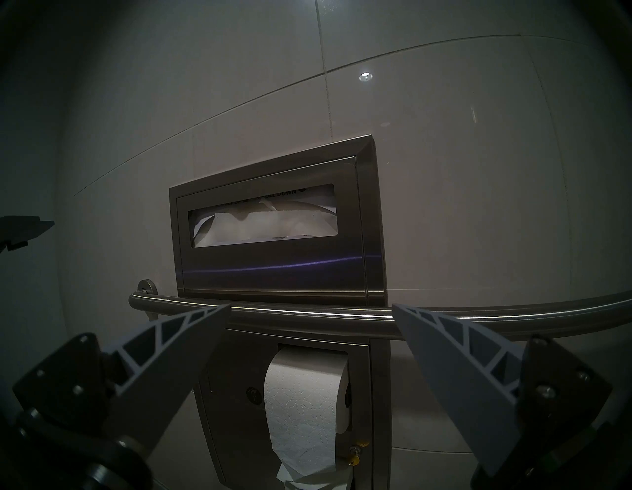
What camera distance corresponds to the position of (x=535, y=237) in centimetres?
25.2

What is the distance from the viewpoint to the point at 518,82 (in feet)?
0.80

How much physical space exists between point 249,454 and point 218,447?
10.2 centimetres

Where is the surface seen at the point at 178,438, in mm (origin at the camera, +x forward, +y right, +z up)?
(577, -384, -562)

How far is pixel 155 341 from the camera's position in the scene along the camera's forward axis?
7.1cm

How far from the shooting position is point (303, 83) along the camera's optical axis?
1.204 feet

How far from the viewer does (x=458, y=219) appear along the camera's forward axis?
290 mm

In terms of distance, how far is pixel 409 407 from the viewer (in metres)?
0.32

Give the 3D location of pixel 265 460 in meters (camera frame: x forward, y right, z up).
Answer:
(0.427, -0.096, -0.450)

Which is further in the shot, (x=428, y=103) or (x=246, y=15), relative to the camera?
(x=246, y=15)

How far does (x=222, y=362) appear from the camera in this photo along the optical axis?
459mm

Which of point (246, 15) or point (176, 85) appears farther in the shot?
point (176, 85)

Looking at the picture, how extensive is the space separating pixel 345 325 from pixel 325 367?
10.0 cm

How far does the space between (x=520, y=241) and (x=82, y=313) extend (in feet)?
4.46

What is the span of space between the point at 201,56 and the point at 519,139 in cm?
61.5

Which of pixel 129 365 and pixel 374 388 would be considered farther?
pixel 374 388

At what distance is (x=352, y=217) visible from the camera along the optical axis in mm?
339

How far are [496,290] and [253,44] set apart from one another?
570 mm

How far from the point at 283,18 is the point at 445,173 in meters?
0.40

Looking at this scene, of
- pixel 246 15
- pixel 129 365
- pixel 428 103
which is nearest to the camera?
pixel 129 365

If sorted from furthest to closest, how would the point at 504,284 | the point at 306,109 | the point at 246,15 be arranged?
1. the point at 246,15
2. the point at 306,109
3. the point at 504,284

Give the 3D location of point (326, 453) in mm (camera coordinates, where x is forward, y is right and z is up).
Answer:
(305, 21, -302)

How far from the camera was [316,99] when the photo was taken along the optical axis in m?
0.36
